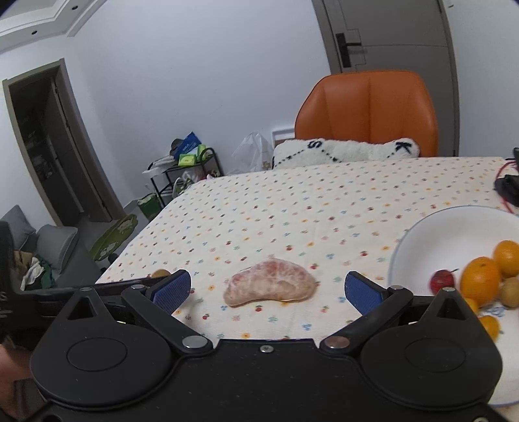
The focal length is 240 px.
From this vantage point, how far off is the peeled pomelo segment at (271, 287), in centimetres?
22.3 centimetres.
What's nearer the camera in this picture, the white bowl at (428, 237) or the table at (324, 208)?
The white bowl.
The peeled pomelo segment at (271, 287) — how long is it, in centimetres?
8.7 centimetres.
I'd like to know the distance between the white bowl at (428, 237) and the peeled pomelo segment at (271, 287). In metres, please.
0.161 metres.
